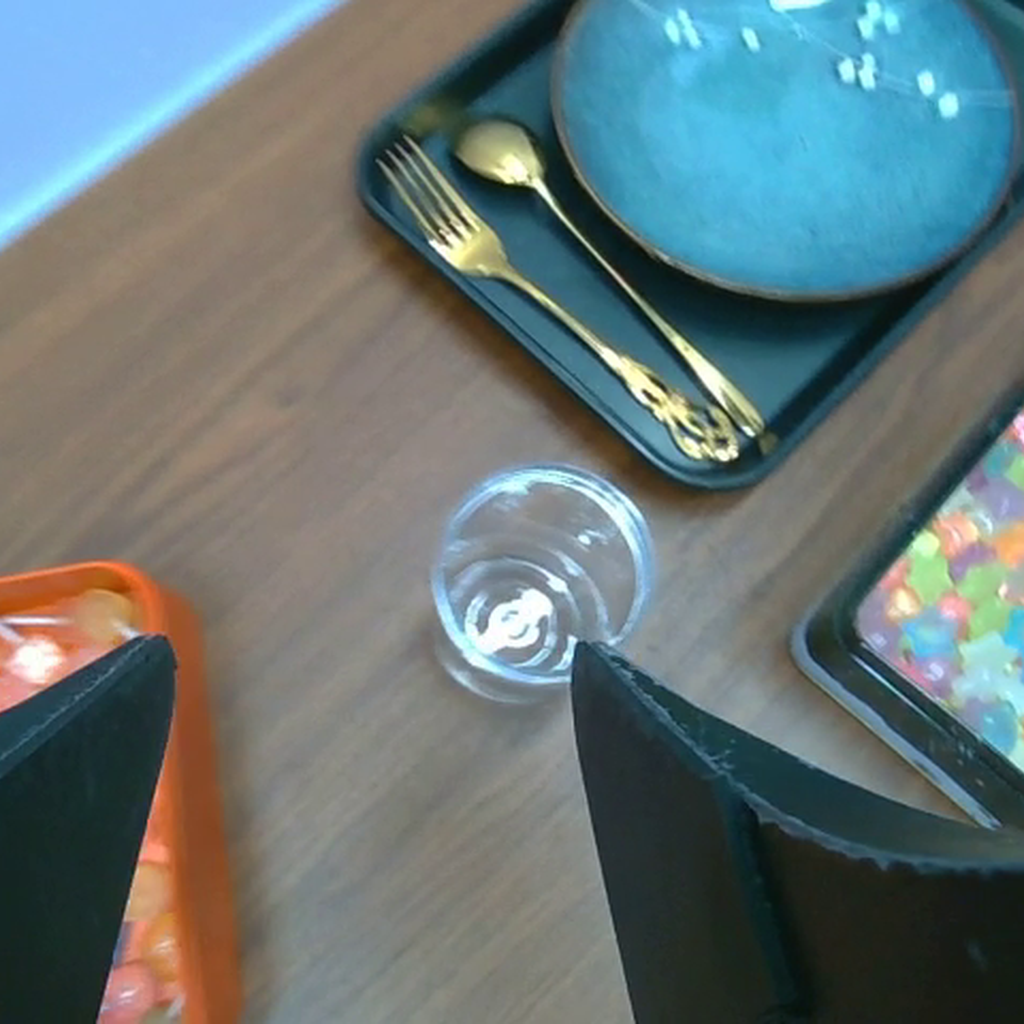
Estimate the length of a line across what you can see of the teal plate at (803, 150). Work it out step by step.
True span ≈ 20.2 cm
Edges: (566, 150), (1014, 150)
Span in pixels = 1014 - 566 = 448 px
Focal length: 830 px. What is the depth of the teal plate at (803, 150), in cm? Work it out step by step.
Distance = focal length * true span / span in pixels = 830 * 20.2 / 448 = 37.4 cm
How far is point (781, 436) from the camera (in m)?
0.359
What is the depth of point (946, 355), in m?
0.375
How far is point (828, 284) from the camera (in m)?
0.356
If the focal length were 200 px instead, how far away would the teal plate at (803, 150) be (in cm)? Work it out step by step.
Distance = focal length * true span / span in pixels = 200 * 20.2 / 448 = 9.0 cm
